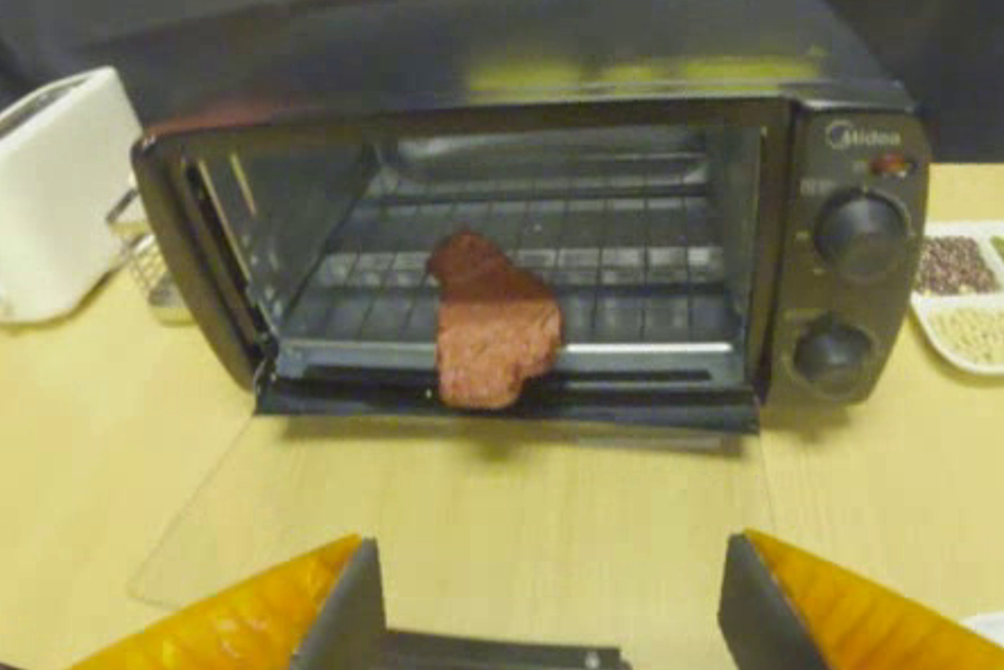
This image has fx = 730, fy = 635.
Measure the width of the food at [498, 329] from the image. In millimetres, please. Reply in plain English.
The width across the food at [498, 329] works out to 59 mm.
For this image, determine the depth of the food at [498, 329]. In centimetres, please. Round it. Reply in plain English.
The food at [498, 329] lies at roughly 33 cm from the camera.
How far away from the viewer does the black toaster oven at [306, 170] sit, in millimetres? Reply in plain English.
From the viewpoint of this photo, the black toaster oven at [306, 170] is 401 mm away.
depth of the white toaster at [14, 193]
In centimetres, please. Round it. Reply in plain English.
From the viewpoint of this photo, the white toaster at [14, 193] is 43 cm away.
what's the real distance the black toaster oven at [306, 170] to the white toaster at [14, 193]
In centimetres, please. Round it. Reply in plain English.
The distance of the black toaster oven at [306, 170] from the white toaster at [14, 193] is about 27 cm.
